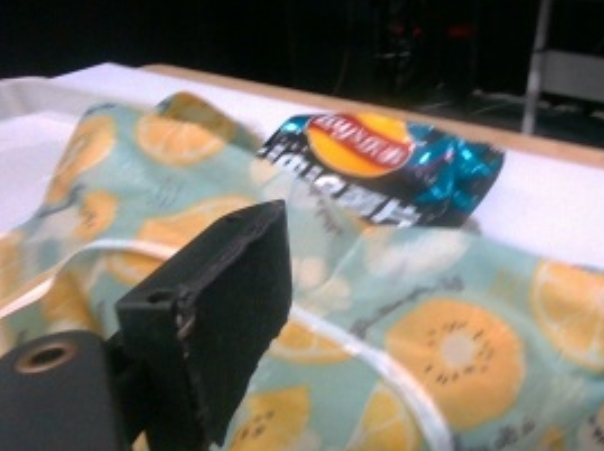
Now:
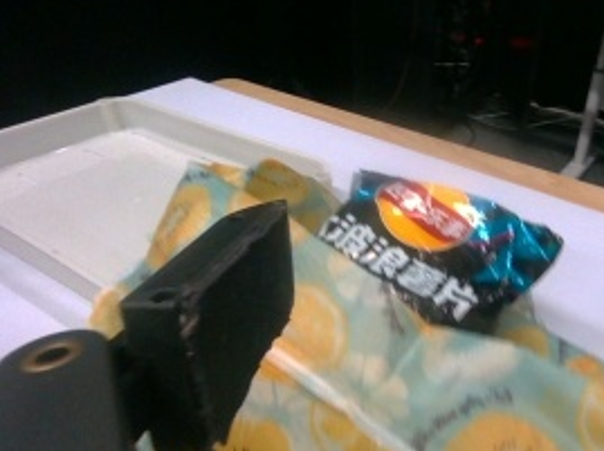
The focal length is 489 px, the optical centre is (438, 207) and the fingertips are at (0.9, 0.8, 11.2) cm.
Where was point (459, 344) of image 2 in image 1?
[403, 237]
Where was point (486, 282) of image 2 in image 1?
[428, 202]
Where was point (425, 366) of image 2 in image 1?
[367, 263]
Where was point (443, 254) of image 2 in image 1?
[381, 179]
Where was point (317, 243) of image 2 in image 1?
[237, 153]
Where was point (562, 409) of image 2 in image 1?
[515, 289]
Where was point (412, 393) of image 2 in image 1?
[354, 290]
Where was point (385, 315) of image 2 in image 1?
[318, 216]
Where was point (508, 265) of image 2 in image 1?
[450, 186]
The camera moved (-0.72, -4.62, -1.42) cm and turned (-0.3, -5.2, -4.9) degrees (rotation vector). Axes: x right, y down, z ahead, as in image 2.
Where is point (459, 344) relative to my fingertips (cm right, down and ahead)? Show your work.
Match in image 1: (403, 237)
Lens distortion: small
Without the rotation = (403, 237) rotated by (0.3, 5.2, 4.9) degrees = (445, 233)
Parallax in y = 233 - 344 = -111 px
Pixels from centre = 233 - 207 = 26 px
Depth = (focal length * move down - pixels from centre * move ahead) / parallax = (489 * (-4.62) - 26 * (-1.42)) / (-111) = (-2259.18 - (-36.92)) / (-111) = -2222.26 / (-111) = 20.0 cm
Right of the camera = (x - centre x) * depth / focal length = (459 - 438) * 20.0 / 489 = 0.9 cm
Down from the camera = (y - centre y) * depth / focal length = (344 - 207) * 20.0 / 489 = 5.6 cm
Offset = (right, down, depth) - fingertips = (0.9, 5.6, 20.0) - (0.9, 0.8, 11.2) = (0.0, 4.8, 8.8) cm
Would closing now pinch that exact spot? no
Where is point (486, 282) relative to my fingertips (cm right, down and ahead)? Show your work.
Match in image 1: (428, 202)
Lens distortion: small
Without the rotation = (428, 202) rotated by (0.3, 5.2, 4.9) degrees = (473, 200)
Parallax in y = 200 - 282 = -82 px
Pixels from centre = 200 - 207 = -7 px
Depth = (focal length * move down - pixels from centre * move ahead) / parallax = (489 * (-4.62) - (-7) * (-1.42)) / (-82) = (-2259.18 - 9.94) / (-82) = -2269.12 / (-82) = 27.7 cm
Right of the camera = (x - centre x) * depth / focal length = (486 - 438) * 27.7 / 489 = 2.7 cm
Down from the camera = (y - centre y) * depth / focal length = (282 - 207) * 27.7 / 489 = 4.2 cm
Offset = (right, down, depth) - fingertips = (2.7, 4.2, 27.7) - (0.9, 0.8, 11.2) = (1.8, 3.4, 16.5) cm
Would closing now pinch that exact spot? no
